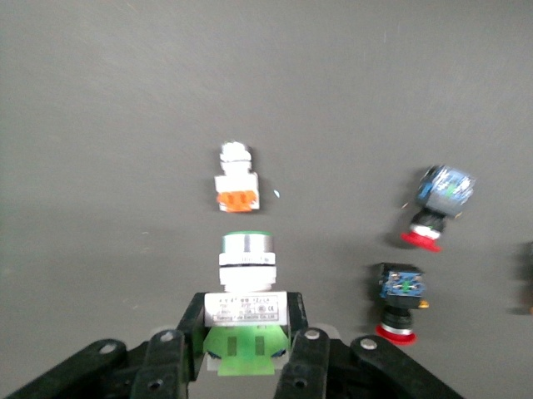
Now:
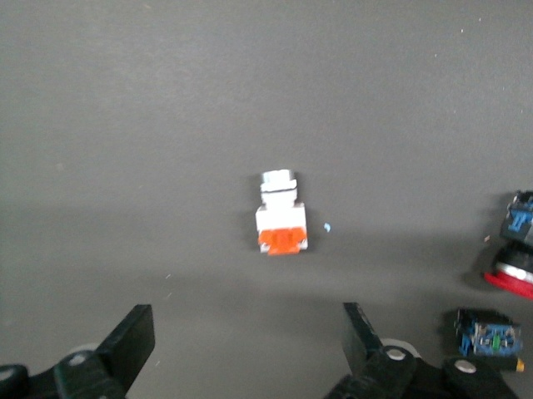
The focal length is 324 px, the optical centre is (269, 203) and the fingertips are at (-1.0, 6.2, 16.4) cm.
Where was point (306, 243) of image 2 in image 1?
[257, 205]
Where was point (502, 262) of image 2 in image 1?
[413, 223]
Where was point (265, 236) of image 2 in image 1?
[223, 197]
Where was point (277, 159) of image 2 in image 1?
[236, 136]
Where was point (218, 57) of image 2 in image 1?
[189, 51]
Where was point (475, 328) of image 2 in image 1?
[390, 275]
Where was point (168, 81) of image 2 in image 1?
[147, 69]
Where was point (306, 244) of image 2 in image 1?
[257, 206]
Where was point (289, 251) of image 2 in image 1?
[243, 210]
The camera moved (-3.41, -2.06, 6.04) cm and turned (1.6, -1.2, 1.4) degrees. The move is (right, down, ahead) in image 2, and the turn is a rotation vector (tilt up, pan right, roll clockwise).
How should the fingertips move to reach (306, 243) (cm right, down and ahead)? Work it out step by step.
Match in image 1: (257, 205)
Lens distortion: small
Without the rotation = (257, 205) rotated by (-1.6, 1.2, -1.4) degrees = (264, 214)
Shift in x = 264 - 306 = -42 px
Pixels from centre = 264 - 269 = -5 px
Depth = (focal length · move right - pixels from centre · move ahead) / shift = (324 · (-3.41) - (-5) · 6.04) / (-42) = (-1104.84 - (-30.2)) / (-42) = -1074.64 / (-42) = 25.6 cm
Right of the camera = (x - centre x) · depth / focal length = (306 - 269) · 25.6 / 324 = 2.9 cm
Down from the camera = (y - centre y) · depth / focal length = (243 - 203) · 25.6 / 324 = 3.2 cm
Offset = (right, down, depth) - fingertips = (2.9, 3.2, 25.6) - (-1.0, 6.2, 16.4) = (3.9, -3.0, 9.2) cm
Between the fingers? no
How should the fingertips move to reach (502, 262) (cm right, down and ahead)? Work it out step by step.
Match in image 1: (413, 223)
Lens distortion: small
Without the rotation = (413, 223) rotated by (-1.6, 1.2, -1.4) degrees = (422, 229)
Shift in x = 422 - 502 = -80 px
Pixels from centre = 422 - 269 = 153 px
Depth = (focal length · move right - pixels from centre · move ahead) / shift = (324 · (-3.41) - 153 · 6.04) / (-80) = (-1104.84 - 924.12) / (-80) = -2028.96 / (-80) = 25.4 cm
Right of the camera ≈ 18.5 cm
Down from the camera ≈ 4.7 cm
Offset = (right, down, depth) - fingertips = (18.5, 4.7, 25.4) - (-1.0, 6.2, 16.4) = (19.5, -1.5, 9.0) cm
Between the fingers? no
